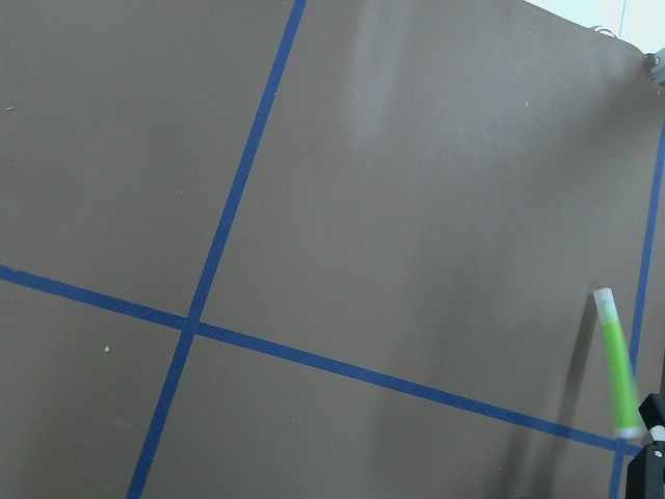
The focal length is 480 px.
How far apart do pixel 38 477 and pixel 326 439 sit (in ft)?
0.69

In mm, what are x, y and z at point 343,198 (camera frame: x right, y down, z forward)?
(10, -47, 420)

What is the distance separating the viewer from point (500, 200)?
45.2 cm

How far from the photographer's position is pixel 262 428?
37.9cm

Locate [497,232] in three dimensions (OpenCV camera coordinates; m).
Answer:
(0.153, -0.018, 0.447)

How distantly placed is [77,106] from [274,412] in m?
0.29

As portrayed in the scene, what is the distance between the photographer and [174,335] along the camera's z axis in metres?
0.37

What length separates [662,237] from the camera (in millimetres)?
486

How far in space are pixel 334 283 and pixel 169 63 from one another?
22.9cm

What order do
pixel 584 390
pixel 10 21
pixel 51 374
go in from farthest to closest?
pixel 584 390
pixel 10 21
pixel 51 374

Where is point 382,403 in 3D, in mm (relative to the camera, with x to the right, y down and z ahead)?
(42, 127, 402)

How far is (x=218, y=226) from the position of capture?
0.39 metres

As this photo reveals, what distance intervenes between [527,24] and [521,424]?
1.275 feet

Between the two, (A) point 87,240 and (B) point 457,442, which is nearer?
(A) point 87,240

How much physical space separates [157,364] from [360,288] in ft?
0.56

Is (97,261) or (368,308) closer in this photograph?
(97,261)

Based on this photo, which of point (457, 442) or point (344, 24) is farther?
point (344, 24)

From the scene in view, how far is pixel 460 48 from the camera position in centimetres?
46.6

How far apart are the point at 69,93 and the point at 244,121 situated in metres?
0.14

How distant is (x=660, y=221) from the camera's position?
48.8 cm

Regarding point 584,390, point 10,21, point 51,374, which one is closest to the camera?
point 51,374

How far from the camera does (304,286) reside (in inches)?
15.80

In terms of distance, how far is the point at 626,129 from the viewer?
495 mm
